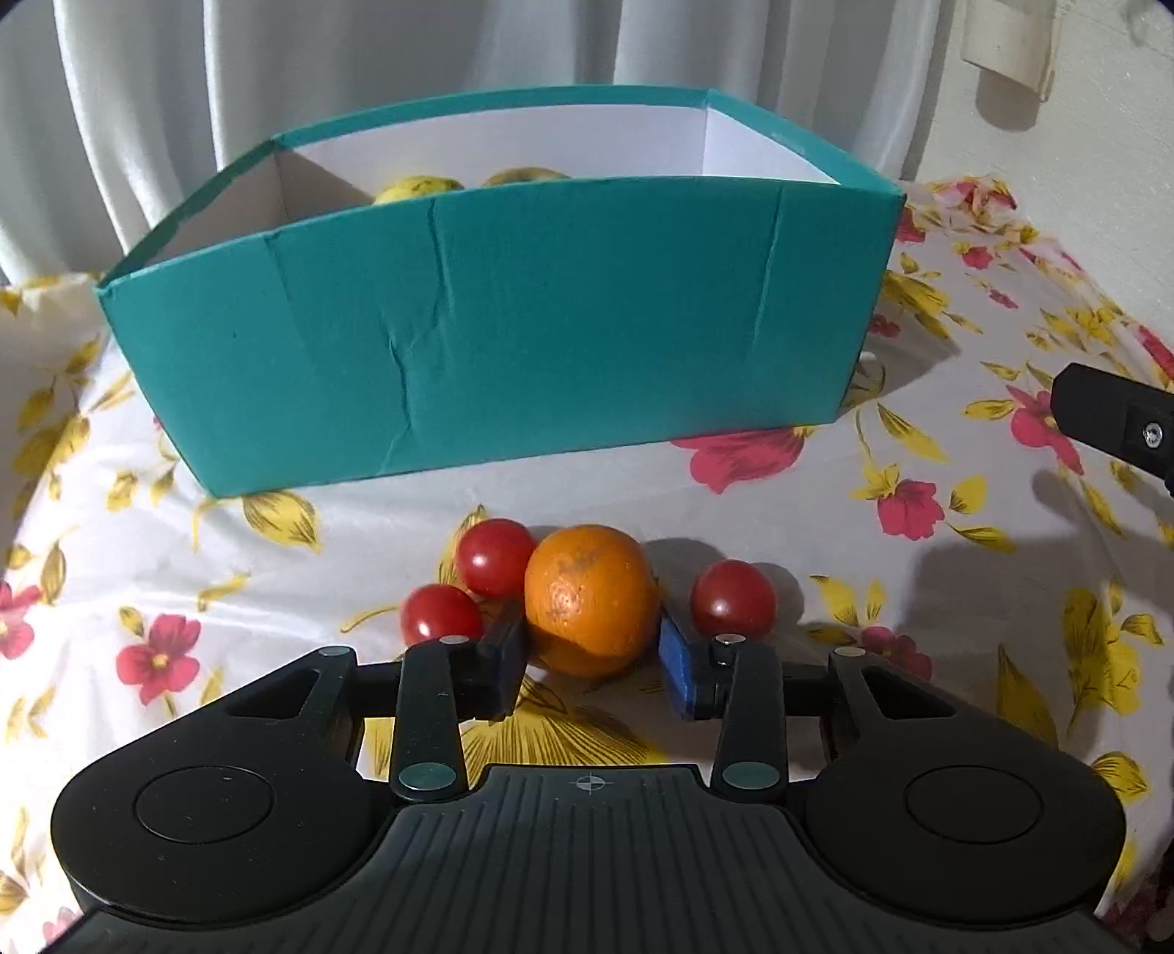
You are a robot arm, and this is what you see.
Input: Width of the orange near (591, 599) please.
Output: About 1.3 inches, judging by the image.
Input: depth of the orange near (591, 599)
Output: Estimated at 4.9 inches.
Input: For this image, determine the depth of the worktop near (771, 505).
Output: Roughly 7.8 inches from the viewpoint.
